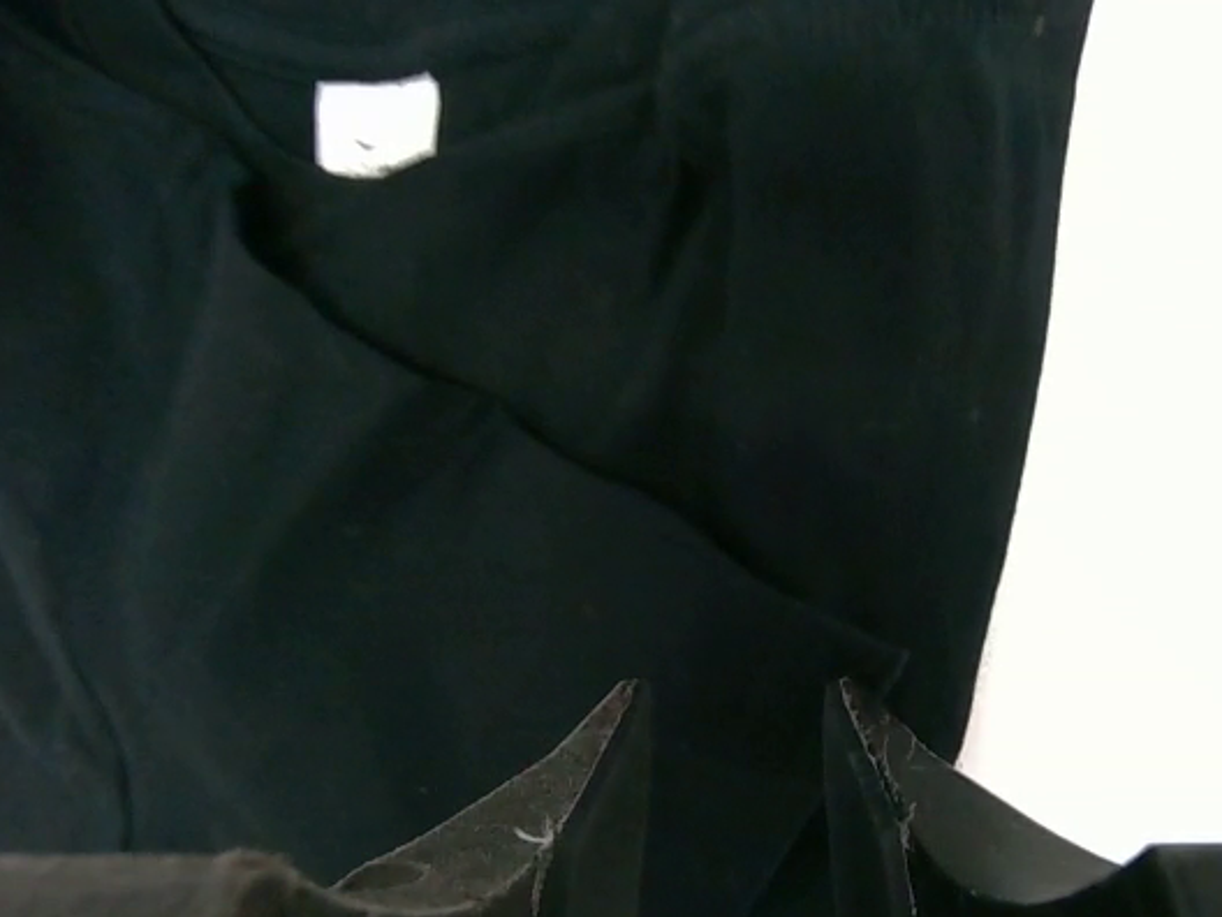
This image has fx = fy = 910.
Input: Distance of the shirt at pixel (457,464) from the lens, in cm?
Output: ~17.1 cm
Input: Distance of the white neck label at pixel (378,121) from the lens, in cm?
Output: ~17.5 cm
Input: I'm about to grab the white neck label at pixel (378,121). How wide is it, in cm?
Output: ~1.8 cm
